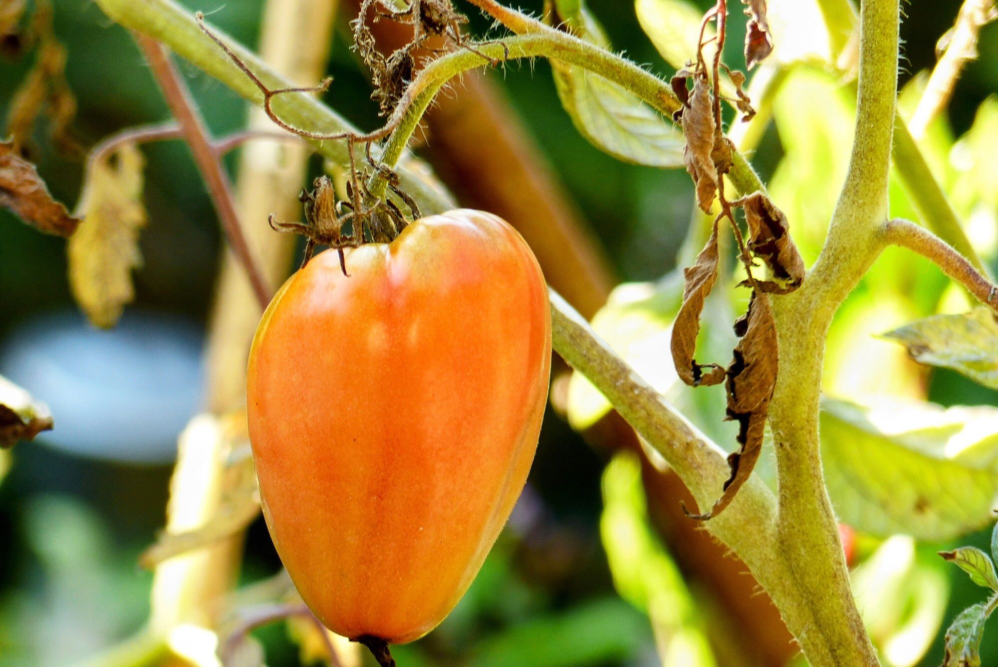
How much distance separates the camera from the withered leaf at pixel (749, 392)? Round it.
29 cm
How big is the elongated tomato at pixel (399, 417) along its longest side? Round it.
8 cm
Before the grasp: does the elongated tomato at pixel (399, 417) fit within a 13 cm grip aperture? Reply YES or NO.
YES
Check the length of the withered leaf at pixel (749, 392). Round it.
4 cm
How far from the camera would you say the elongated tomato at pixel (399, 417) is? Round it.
29 cm
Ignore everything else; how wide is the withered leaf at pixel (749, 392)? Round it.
1 cm
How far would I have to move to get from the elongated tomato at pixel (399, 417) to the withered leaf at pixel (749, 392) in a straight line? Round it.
7 cm
